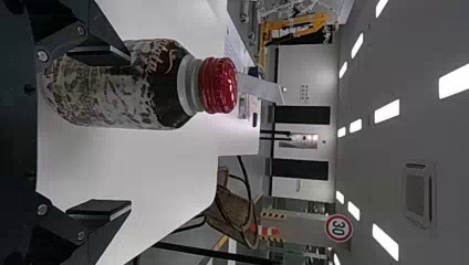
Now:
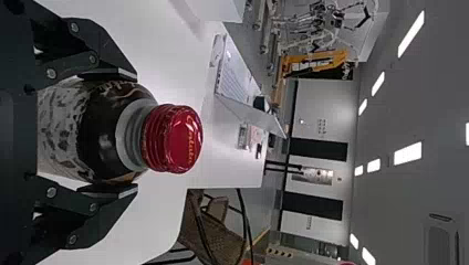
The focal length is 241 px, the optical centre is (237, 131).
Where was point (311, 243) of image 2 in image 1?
[300, 203]
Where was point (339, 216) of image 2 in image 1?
[325, 177]
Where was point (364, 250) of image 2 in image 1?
[349, 203]
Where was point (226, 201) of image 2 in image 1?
[225, 170]
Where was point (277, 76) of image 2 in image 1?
[258, 45]
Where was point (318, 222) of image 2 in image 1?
[306, 184]
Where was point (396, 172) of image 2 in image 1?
[377, 130]
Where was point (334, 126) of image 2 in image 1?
[316, 91]
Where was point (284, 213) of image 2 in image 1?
[274, 179]
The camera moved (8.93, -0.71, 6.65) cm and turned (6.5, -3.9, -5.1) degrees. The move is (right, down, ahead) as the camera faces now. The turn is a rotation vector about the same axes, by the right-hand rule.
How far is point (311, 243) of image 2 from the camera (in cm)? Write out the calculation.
Match in image 1: (300, 203)
Lens distortion: small
Corrected for the turn = (300, 203) rotated by (-6.5, 3.9, 5.1) degrees = (313, 242)
Shift in x = 313 - 311 = 2 px, too small to triangulate
Depth by eye ≈ 747.1 cm
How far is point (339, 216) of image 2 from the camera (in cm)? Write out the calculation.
Match in image 1: (325, 177)
Lens distortion: small
Corrected for the turn = (325, 177) rotated by (-6.5, 3.9, 5.1) degrees = (341, 217)
Shift in x = 341 - 339 = 2 px, too small to triangulate
Depth by eye ≈ 747.1 cm
